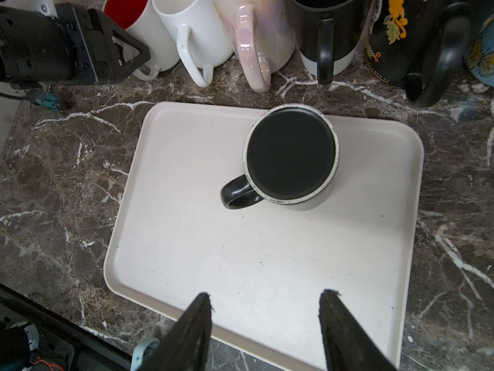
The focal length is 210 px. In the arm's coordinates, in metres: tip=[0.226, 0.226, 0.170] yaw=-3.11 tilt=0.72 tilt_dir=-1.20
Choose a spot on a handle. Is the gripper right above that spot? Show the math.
Handle: pixel (240, 196)
Spot straight below the gripper: (302, 257)
Offset right in the image ≈ -0.045 m
Offset up in the image ≈ 0.059 m
Image right, in the arm's axes = (cos(yaw), sin(yaw)) = (cos(-3.11), sin(-3.11)) = (-1.000, -0.032)
Image up, in the arm's axes = (-sin(yaw), cos(yaw)) = (0.032, -1.000)
Move = offset right × image right + offset up × image up = -0.045 × (-1.000, -0.032) + 0.059 × (0.032, -1.000) = (0.047, -0.058) m
New position = tip + move = (0.226, 0.226) + (0.047, -0.058) = (0.273, 0.168) m
Length of the move = √(0.047² + (-0.058)²) = 0.075 m
Lined up (within 0.02 m)? 0.075 ≥ 0.02, so no
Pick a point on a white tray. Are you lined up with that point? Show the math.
White tray: pixel (263, 255)
Spot straight below the gripper: (302, 257)
Offset right in the image ≈ -0.047 m
Offset up in the image ≈ 0.001 m
Image right, in the arm's axes = (cos(yaw), sin(yaw)) = (cos(-3.11), sin(-3.11)) = (-1.000, -0.032)
Image up, in the arm's axes = (-sin(yaw), cos(yaw)) = (0.032, -1.000)
Move = offset right × image right + offset up × image up = -0.047 × (-1.000, -0.032) + 0.001 × (0.032, -1.000) = (0.047, 0.001) m
New position = tip + move = (0.226, 0.226) + (0.047, 0.001) = (0.273, 0.227) m
Length of the move = √(0.047² + 0.001²) = 0.047 m
Lined up (within 0.02 m)? 0.047 ≥ 0.02, so no
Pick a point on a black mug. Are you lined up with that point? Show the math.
Black mug: pixel (327, 22)
Spot straight below the gripper: (302, 257)
Offset right in the image ≈ 0.041 m
Offset up in the image ≈ 0.199 m
Image right, in the arm's axes = (cos(yaw), sin(yaw)) = (cos(-3.11), sin(-3.11)) = (-1.000, -0.032)
Image up, in the arm's axes = (-sin(yaw), cos(yaw)) = (0.032, -1.000)
Move = offset right × image right + offset up × image up = 0.041 × (-1.000, -0.032) + 0.199 × (0.032, -1.000) = (-0.035, -0.200) m
New position = tip + move = (0.226, 0.226) + (-0.035, -0.200) = (0.191, 0.026) m
Length of the move = √((-0.035)² + (-0.200)²) = 0.203 m
Lined up (within 0.02 m)? 0.203 ≥ 0.02, so no
